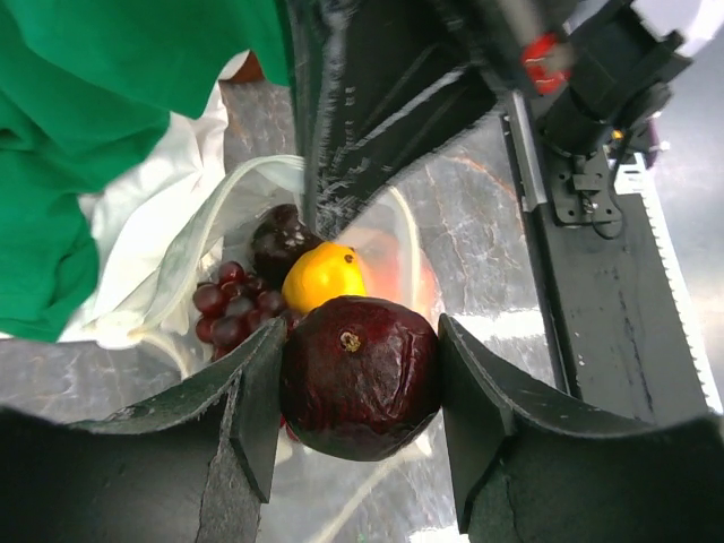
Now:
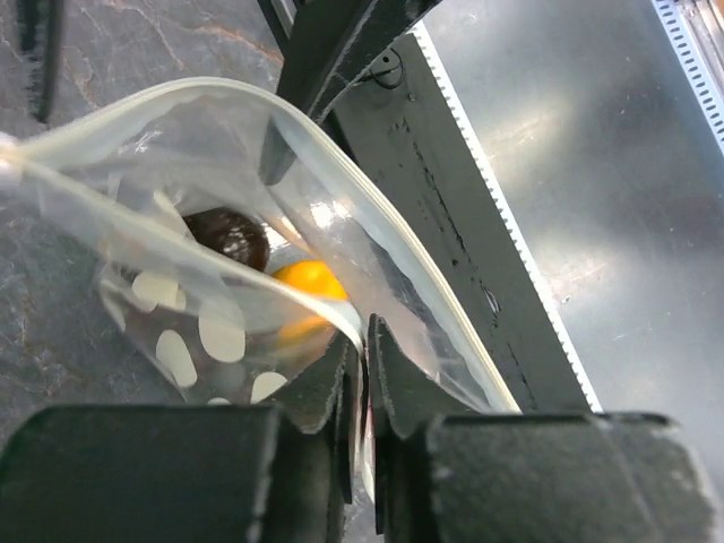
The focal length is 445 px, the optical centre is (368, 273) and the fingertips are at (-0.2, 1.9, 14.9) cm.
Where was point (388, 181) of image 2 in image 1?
[584, 320]
